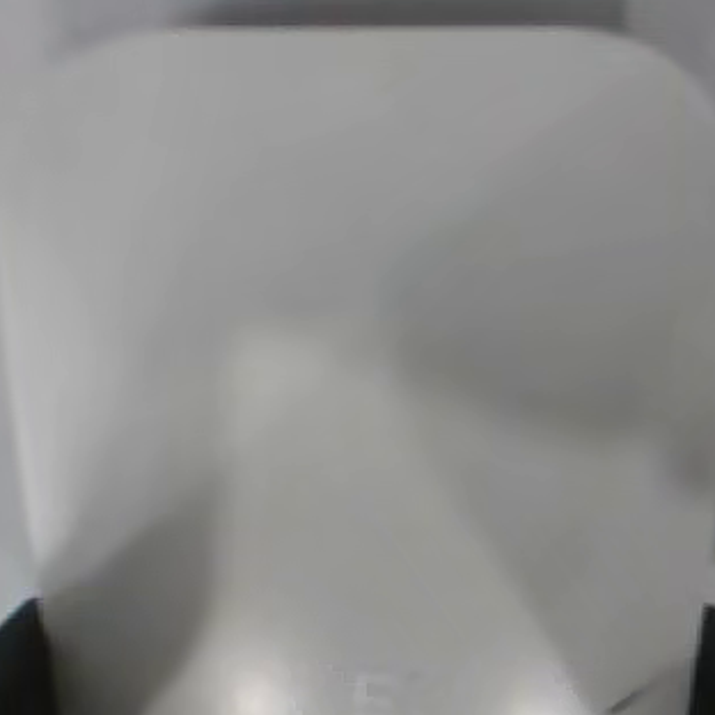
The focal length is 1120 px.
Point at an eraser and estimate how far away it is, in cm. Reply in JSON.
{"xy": [374, 386], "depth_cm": 9.5}
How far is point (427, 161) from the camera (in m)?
0.090
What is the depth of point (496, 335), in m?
0.094
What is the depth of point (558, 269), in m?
0.093
